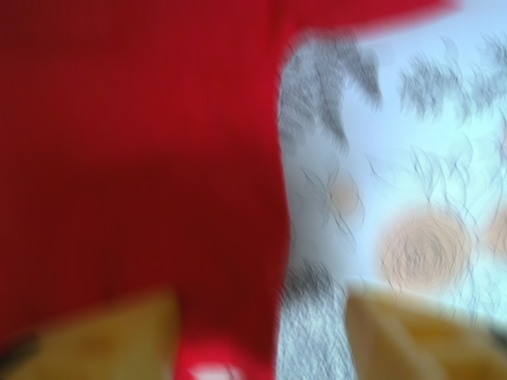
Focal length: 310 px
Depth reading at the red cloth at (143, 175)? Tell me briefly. Approximately 10.1 centimetres.
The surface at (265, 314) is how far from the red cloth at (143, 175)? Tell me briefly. Somewhere around 6.5 centimetres.
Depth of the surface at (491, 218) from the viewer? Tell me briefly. That's 12.0 centimetres.
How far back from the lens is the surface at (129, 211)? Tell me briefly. It's roughly 10.2 centimetres from the lens.
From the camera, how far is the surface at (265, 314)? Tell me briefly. It's 11.1 centimetres away.
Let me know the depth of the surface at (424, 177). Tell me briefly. Close to 11.4 centimetres.
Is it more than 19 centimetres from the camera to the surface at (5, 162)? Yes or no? no
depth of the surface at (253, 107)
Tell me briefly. Looks like 10.1 centimetres.
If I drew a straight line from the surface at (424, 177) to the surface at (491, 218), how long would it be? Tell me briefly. About 3.4 centimetres.
